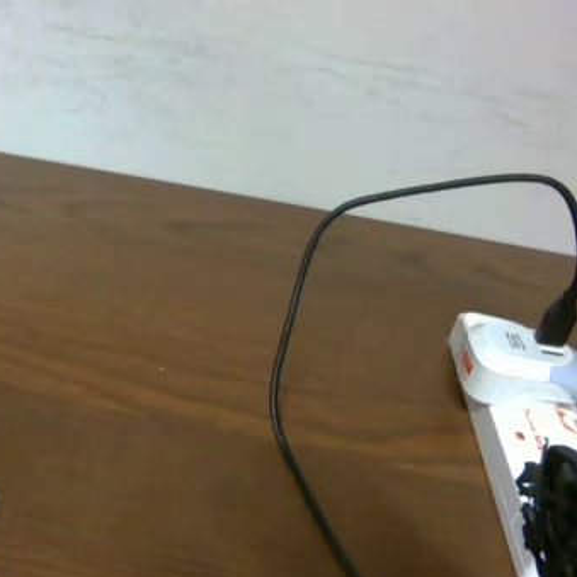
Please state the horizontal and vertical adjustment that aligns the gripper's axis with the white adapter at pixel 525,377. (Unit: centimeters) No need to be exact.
16 cm right and 10 cm down
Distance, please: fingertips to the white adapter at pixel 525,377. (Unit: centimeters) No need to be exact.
about 28 cm
